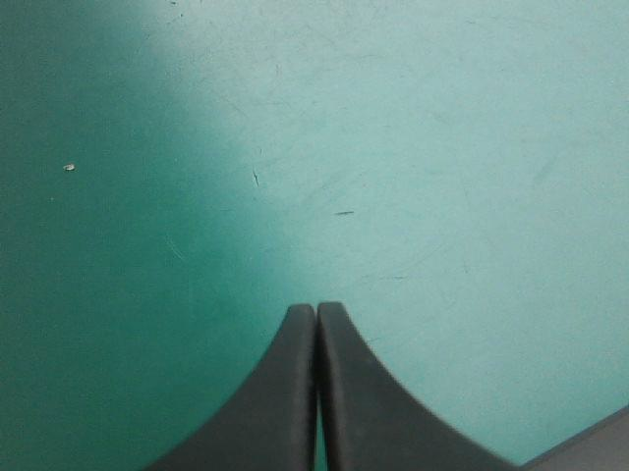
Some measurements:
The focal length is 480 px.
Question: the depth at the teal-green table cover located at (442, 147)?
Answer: 9.5 inches.

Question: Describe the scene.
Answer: A green, scuffed flat surface fills most of the view, with a bright sheen across its right side. Dark gripper fingers reach in from the bottom edge, and a greyish area shows at the bottom right corner. No loose objects are clearly lying on the surface.

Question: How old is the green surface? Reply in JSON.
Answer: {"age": null, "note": "can't tell from the photo"}

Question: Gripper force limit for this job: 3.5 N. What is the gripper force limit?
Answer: 3.5 N

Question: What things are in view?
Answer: A scuffed green surface and dark gripper fingers

